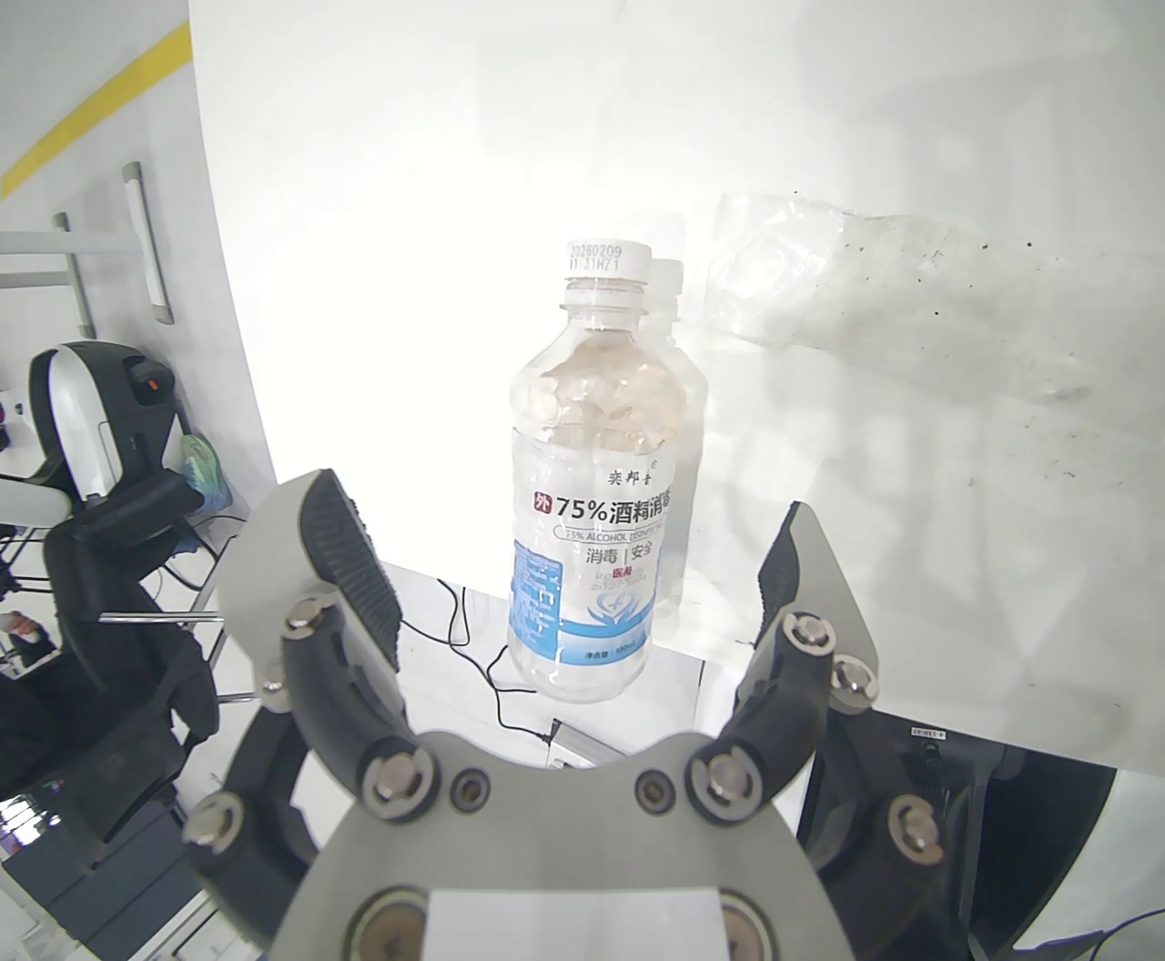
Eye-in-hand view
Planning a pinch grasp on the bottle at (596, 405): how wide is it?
58 mm

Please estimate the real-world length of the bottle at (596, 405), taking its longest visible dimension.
175 mm

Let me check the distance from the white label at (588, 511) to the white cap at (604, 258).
83 mm

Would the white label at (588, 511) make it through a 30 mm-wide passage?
Nope

